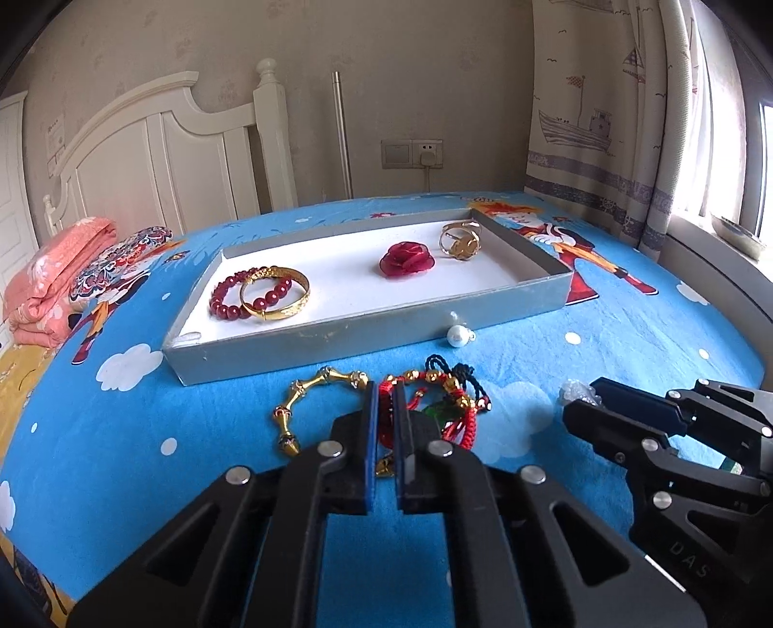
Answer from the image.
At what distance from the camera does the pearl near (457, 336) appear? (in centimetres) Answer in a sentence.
Along the camera's viewing axis, the pearl near (457, 336) is 17.8 centimetres out.
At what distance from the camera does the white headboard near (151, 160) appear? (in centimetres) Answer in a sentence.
Along the camera's viewing axis, the white headboard near (151, 160) is 67.5 centimetres out.
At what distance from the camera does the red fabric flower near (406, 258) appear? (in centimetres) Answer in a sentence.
Along the camera's viewing axis, the red fabric flower near (406, 258) is 24.6 centimetres out.
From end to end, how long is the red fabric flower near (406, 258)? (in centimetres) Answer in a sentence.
The physical length of the red fabric flower near (406, 258) comes to roughly 4.4 centimetres.
